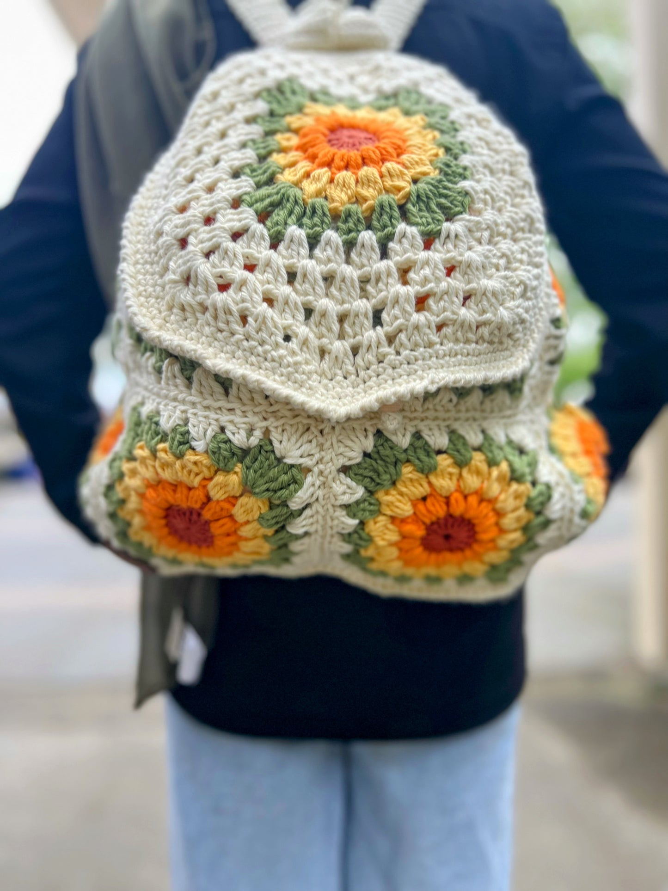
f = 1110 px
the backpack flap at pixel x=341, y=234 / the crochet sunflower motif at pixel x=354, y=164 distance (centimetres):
5.3
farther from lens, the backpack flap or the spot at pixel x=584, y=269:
spot at pixel x=584, y=269
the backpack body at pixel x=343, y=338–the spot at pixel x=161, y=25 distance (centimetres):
30.9
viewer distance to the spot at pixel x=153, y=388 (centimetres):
76.5
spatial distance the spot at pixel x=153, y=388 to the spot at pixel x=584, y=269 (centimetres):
40.1
